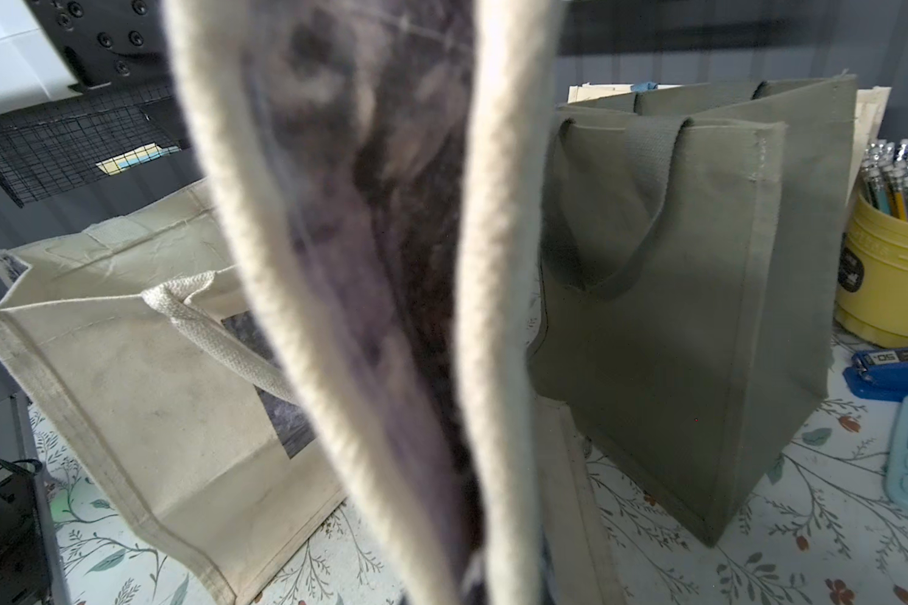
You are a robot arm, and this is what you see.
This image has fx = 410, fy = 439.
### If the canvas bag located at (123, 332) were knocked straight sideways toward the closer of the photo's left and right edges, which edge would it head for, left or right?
Left.

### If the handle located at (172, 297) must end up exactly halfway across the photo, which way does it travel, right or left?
Right.

